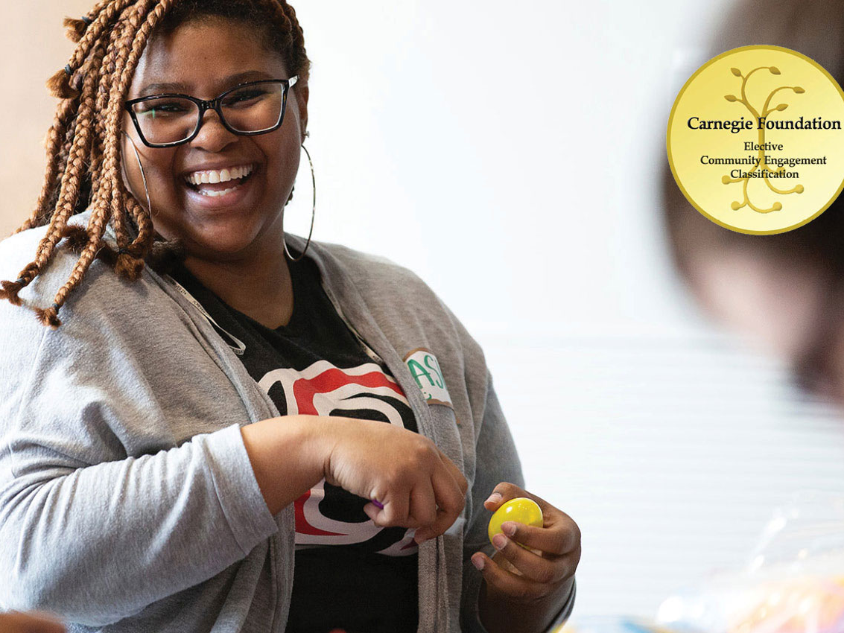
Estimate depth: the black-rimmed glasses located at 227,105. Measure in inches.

That's 48 in.

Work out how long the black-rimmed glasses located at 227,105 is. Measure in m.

Probably 0.13 m.

